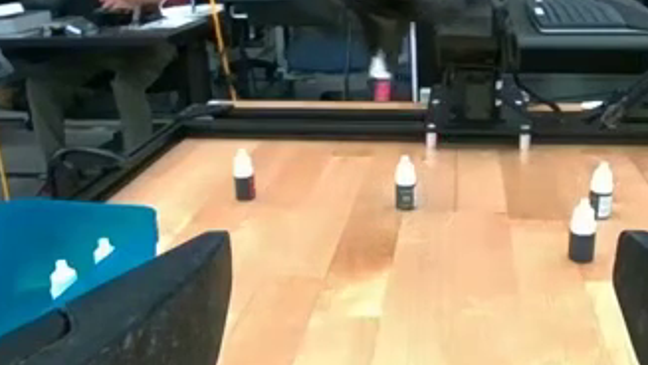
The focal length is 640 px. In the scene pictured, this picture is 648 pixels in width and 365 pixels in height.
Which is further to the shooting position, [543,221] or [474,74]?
[474,74]

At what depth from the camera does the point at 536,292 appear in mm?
443

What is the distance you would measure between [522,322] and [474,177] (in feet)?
0.815

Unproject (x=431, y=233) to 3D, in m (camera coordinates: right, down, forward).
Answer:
(0.090, 0.042, 0.535)

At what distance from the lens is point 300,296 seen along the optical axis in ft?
1.509

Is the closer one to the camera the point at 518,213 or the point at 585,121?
the point at 518,213

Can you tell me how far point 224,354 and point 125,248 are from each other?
0.337 ft

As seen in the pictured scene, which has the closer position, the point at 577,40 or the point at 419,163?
the point at 419,163

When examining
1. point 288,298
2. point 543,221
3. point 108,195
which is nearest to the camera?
point 288,298

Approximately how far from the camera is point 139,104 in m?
2.108

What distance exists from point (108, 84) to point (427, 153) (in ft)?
5.521

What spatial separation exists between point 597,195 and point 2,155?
2.894 metres

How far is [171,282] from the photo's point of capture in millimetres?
86

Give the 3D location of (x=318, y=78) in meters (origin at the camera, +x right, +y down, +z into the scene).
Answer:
(-0.018, -0.385, 2.360)

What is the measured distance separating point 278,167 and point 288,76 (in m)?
1.693

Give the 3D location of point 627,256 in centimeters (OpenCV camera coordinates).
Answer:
(4.9, 1.2, 10.0)

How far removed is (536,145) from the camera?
0.719 metres

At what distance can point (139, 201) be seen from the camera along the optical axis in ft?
2.079

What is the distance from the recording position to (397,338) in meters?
0.406

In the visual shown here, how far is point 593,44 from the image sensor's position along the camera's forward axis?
1.013m

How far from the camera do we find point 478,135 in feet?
2.407

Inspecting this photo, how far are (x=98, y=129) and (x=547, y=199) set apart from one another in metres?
2.393

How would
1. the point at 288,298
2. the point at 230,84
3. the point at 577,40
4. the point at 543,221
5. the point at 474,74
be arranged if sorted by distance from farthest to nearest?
the point at 230,84 → the point at 577,40 → the point at 474,74 → the point at 543,221 → the point at 288,298
